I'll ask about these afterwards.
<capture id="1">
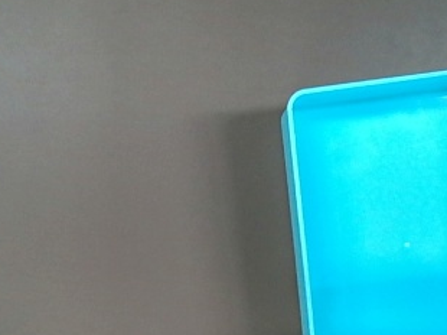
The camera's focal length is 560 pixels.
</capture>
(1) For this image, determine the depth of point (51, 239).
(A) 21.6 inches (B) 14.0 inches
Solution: (A) 21.6 inches
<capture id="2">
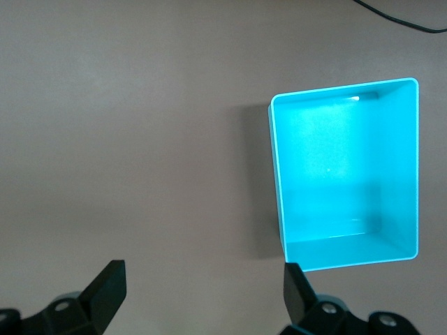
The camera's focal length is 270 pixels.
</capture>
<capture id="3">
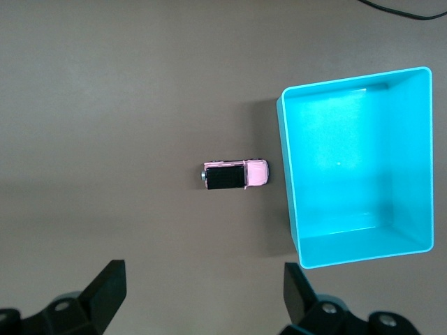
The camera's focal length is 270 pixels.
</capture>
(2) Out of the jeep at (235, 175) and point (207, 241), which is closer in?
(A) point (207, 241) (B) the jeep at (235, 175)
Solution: (B) the jeep at (235, 175)
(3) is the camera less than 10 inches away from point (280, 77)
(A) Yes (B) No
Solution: (B) No
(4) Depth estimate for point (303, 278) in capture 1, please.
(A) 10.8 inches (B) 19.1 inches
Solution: (B) 19.1 inches
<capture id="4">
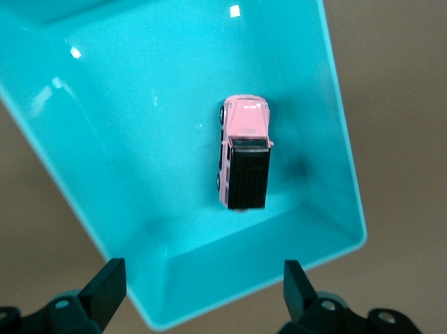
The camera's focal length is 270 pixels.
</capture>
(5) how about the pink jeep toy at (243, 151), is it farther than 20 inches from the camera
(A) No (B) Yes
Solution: (A) No
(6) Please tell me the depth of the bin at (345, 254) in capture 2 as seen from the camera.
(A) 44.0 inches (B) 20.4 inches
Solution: (B) 20.4 inches
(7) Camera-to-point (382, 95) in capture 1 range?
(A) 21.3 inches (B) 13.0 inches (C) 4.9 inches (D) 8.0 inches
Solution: (A) 21.3 inches
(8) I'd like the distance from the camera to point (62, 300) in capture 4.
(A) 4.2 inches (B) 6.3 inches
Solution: (A) 4.2 inches
